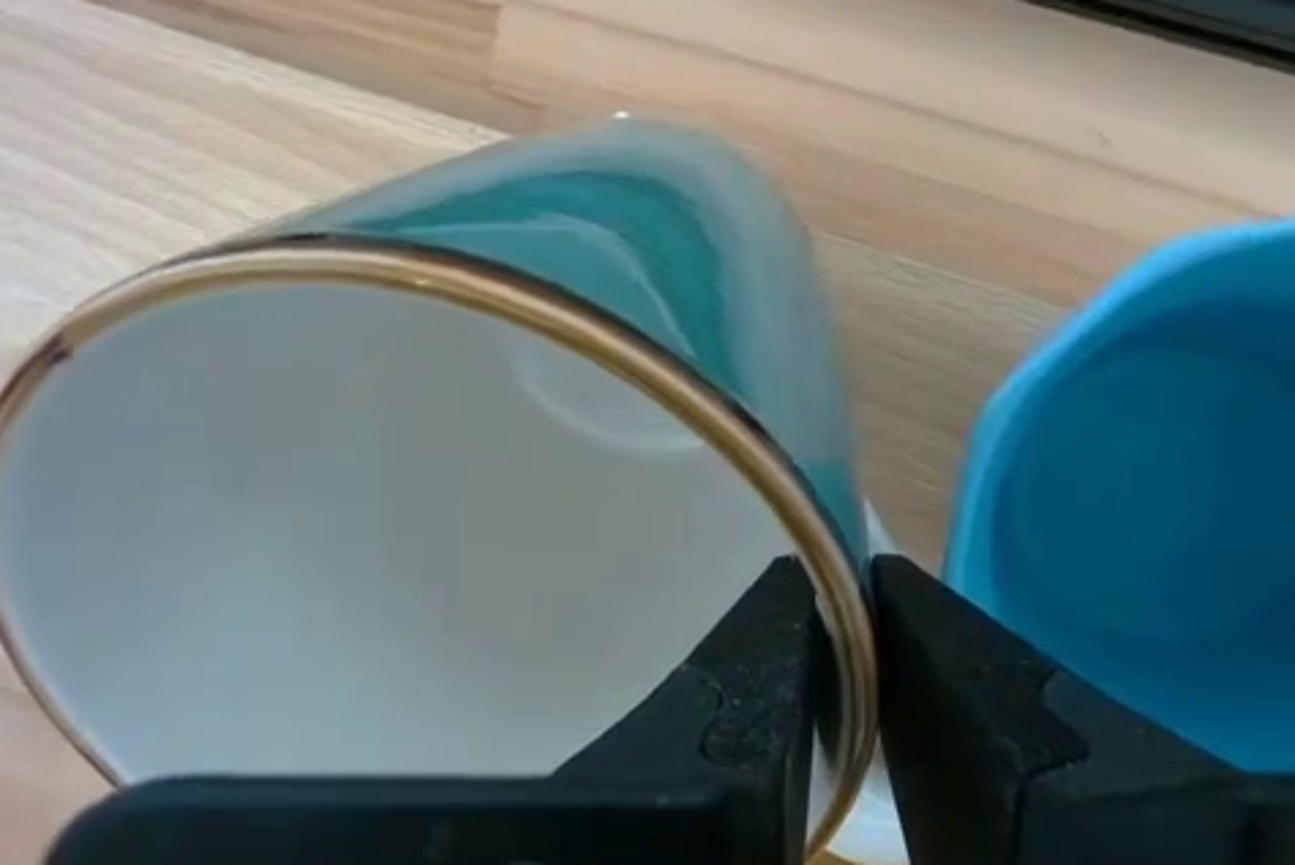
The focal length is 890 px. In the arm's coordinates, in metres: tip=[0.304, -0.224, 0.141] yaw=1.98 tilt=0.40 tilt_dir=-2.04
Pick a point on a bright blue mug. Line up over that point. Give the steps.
Bright blue mug: pixel (1266, 487)
Going straight down, the gripper lands at: (920, 495)
Error right in the picture: about 0.069 m
Error up in the picture: about 0.005 m
Picture right, in the arm's axes = (cos(yaw), sin(yaw)) = (cos(1.98), sin(1.98)) = (-0.398, 0.917)
Picture up, in the arm's axes = (-sin(yaw), cos(yaw)) = (-0.917, -0.398)
Move = error right * picture right + error up * picture up = 0.069 * (-0.398, 0.917) + 0.005 * (-0.917, -0.398) = (-0.032, 0.061) m
Goal = tip + move = (0.304, -0.224) + (-0.032, 0.061) = (0.272, -0.163) m
Distance to move = sqrt((-0.032)^2 + 0.061^2) = 0.069 m
Lined up already (within 0.02 m)? 0.069 >= 0.02, so no
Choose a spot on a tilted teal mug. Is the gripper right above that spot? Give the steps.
Tilted teal mug: pixel (418, 487)
Going straight down, the gripper lands at: (920, 495)
Error right in the picture: about -0.069 m
Error up in the picture: about 0.009 m
Picture right, in the arm's axes = (cos(yaw), sin(yaw)) = (cos(1.98), sin(1.98)) = (-0.398, 0.917)
Picture up, in the arm's axes = (-sin(yaw), cos(yaw)) = (-0.917, -0.398)
Move = error right * picture right + error up * picture up = -0.069 * (-0.398, 0.917) + 0.009 * (-0.917, -0.398) = (0.019, -0.067) m
Goal = tip + move = (0.304, -0.224) + (0.019, -0.067) = (0.323, -0.291) m
Distance to move = sqrt(0.019^2 + (-0.067)^2) = 0.070 m
Lined up (within 0.02 m)? 0.070 >= 0.02, so no
